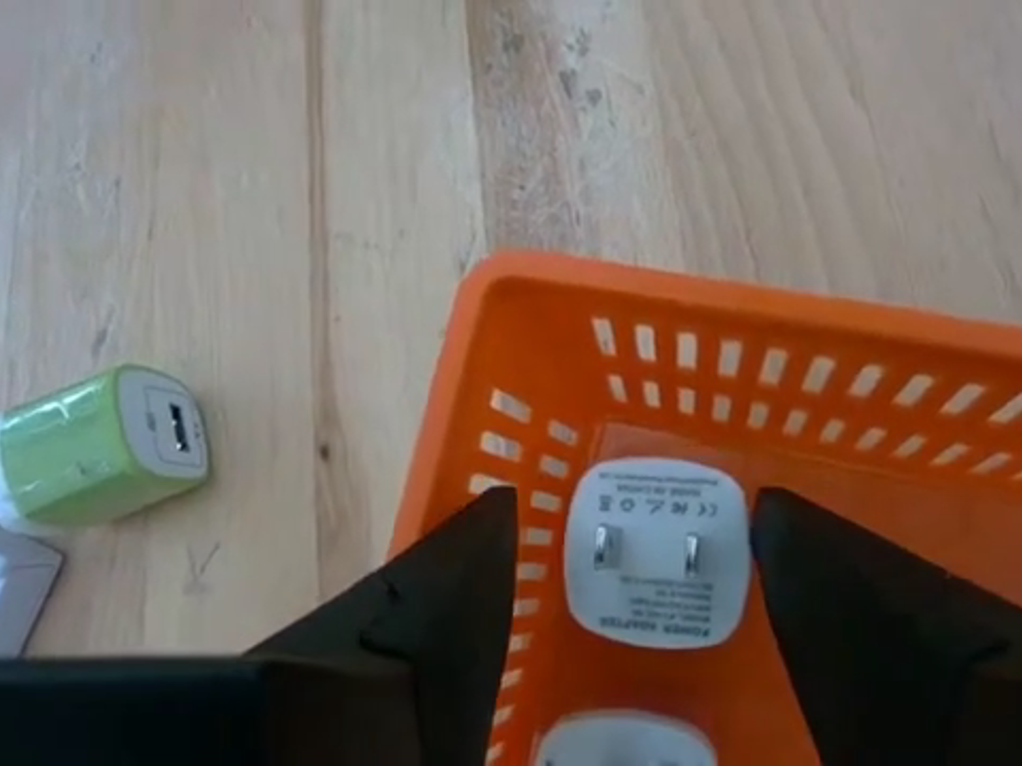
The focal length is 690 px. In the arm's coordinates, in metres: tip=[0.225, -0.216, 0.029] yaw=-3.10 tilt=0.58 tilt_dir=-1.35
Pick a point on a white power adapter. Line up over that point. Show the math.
White power adapter: at (656, 530)
Spot straight below the gripper: (634, 511)
Error right in the image ~ 0.004 m
Error up in the image ~ -0.003 m
Image right, in the arm's axes = (cos(yaw), sin(yaw)) = (cos(-3.10), sin(-3.10)) = (-0.999, -0.042)
Image up, in the arm's axes = (-sin(yaw), cos(yaw)) = (0.042, -0.999)
Move = error right * image right + error up * image up = 0.004 * (-0.999, -0.042) + (-0.003) * (0.042, -0.999) = (-0.004, 0.003) m
Target = tip + move = (0.225, -0.216) + (-0.004, 0.003) = (0.221, -0.213) m
Distance to move = sqrt((-0.004)**2 + 0.003**2) = 0.005 m
Lined up before moving (within 0.02 m)? 0.005 < 0.02, so yes
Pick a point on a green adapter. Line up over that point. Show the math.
Green adapter: at (92, 450)
Spot straight below the gripper: (634, 511)
Error right in the image ~ -0.111 m
Error up in the image ~ 0.014 m
Image right, in the arm's axes = (cos(yaw), sin(yaw)) = (cos(-3.10), sin(-3.10)) = (-0.999, -0.042)
Image up, in the arm's axes = (-sin(yaw), cos(yaw)) = (0.042, -0.999)
Move = error right * image right + error up * image up = -0.111 * (-0.999, -0.042) + 0.014 * (0.042, -0.999) = (0.111, -0.009) m
Target = tip + move = (0.225, -0.216) + (0.111, -0.009) = (0.336, -0.225) m
Distance to move = sqrt(0.111**2 + (-0.009)**2) = 0.111 m
Lined up before moving (within 0.02 m)? 0.111 >= 0.02, so no
